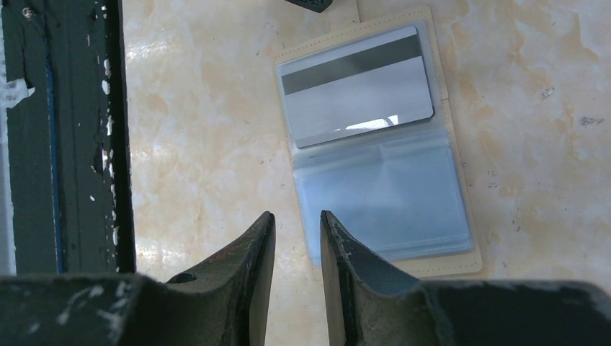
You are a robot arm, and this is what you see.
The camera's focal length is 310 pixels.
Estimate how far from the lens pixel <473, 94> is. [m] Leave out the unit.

0.180

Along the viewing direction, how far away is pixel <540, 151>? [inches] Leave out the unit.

6.8

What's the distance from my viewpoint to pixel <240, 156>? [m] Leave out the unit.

0.225

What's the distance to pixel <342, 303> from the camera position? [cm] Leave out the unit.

7.1

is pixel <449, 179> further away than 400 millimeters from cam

no

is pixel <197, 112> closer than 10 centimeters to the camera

no

